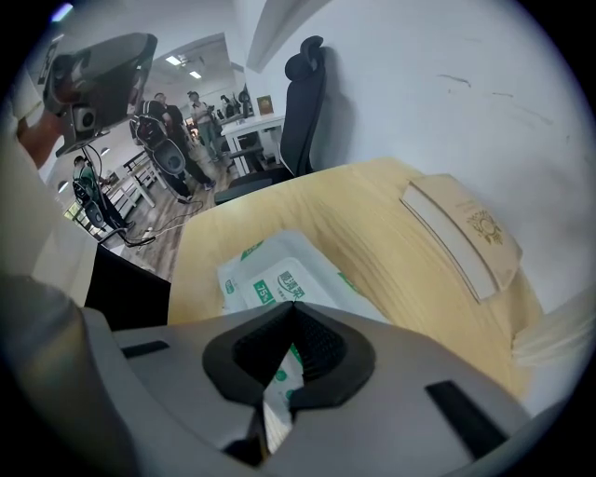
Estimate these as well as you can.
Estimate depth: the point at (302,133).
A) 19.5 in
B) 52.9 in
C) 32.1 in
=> A) 19.5 in
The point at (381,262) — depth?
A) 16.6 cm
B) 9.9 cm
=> A) 16.6 cm
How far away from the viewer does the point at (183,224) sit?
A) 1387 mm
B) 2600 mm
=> A) 1387 mm
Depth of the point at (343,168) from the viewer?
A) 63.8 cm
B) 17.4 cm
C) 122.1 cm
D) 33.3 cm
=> D) 33.3 cm
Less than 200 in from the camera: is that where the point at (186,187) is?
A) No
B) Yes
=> B) Yes
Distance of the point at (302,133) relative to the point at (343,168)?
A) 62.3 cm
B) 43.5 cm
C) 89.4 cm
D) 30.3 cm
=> D) 30.3 cm
